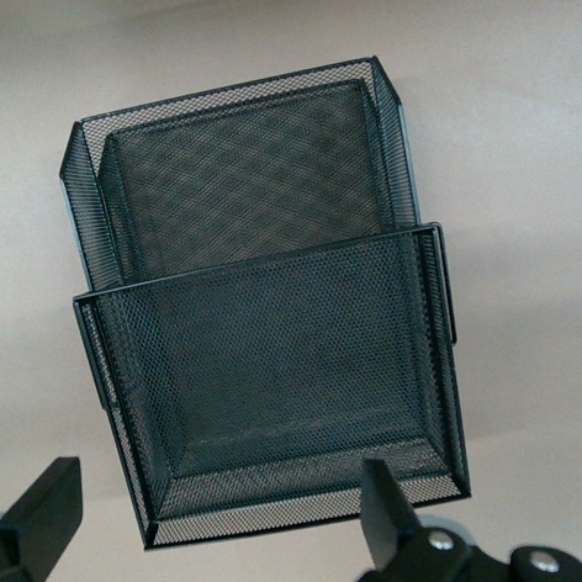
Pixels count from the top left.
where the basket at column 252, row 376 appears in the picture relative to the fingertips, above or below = above
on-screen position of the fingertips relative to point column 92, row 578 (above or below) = above
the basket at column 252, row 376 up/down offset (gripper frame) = down 2.2 inches
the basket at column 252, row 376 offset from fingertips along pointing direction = 12.5 inches
